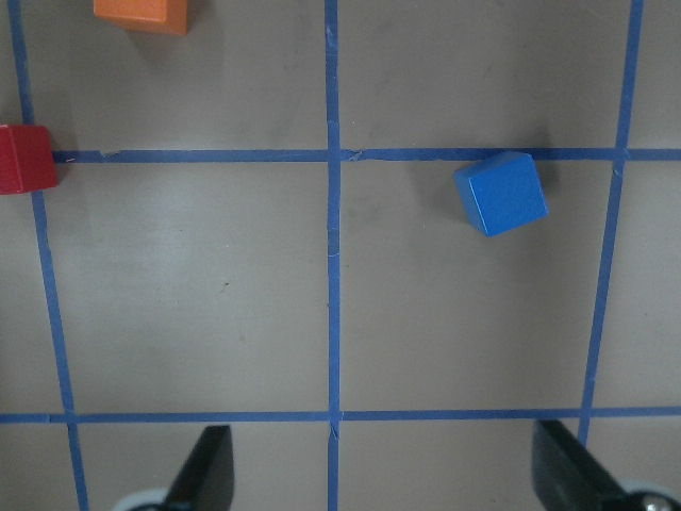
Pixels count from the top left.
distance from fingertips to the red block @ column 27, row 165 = 0.350 m
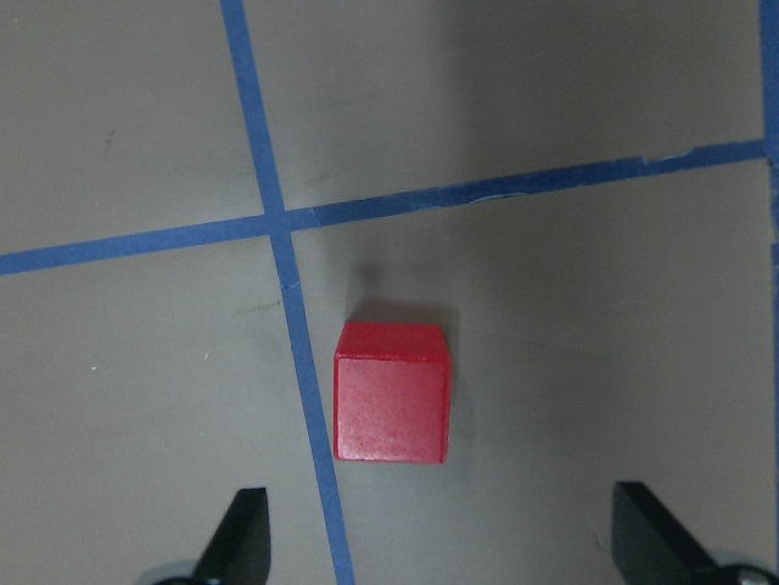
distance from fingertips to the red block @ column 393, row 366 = 0.080 m
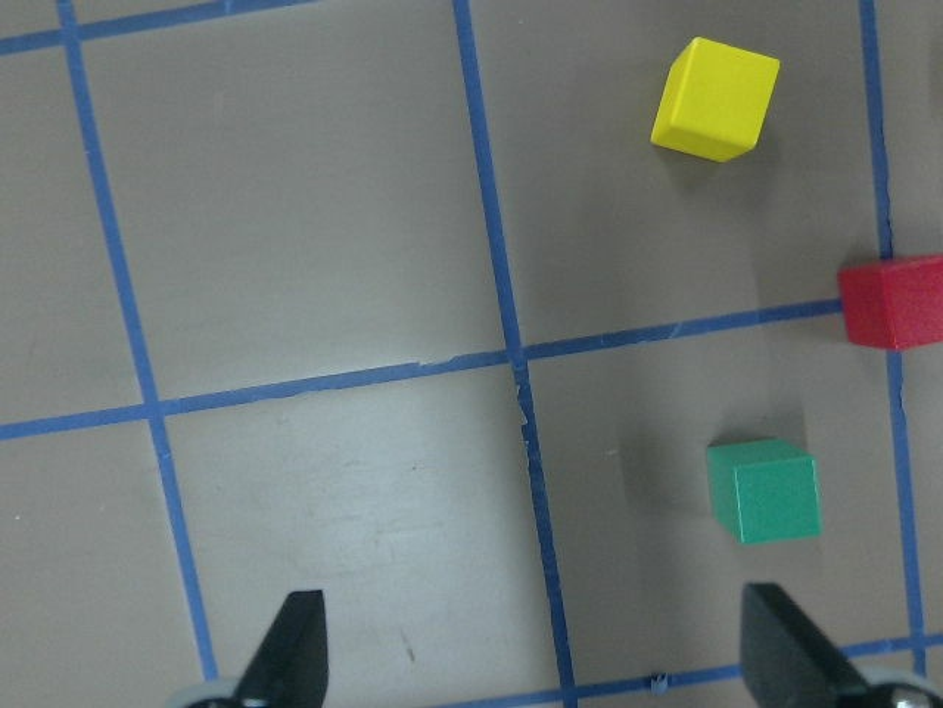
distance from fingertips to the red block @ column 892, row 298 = 0.334 m
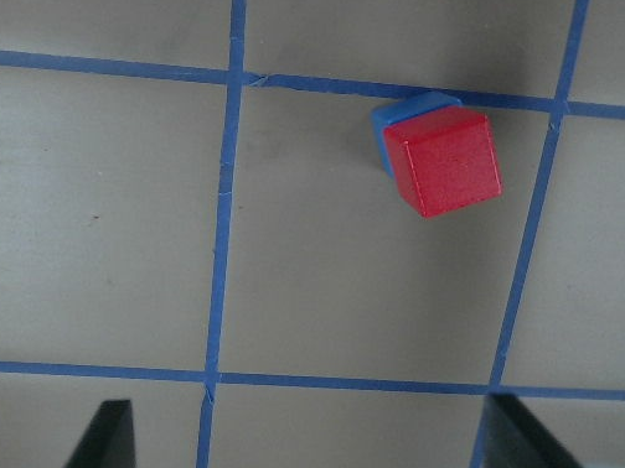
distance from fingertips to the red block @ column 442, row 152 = 0.210 m
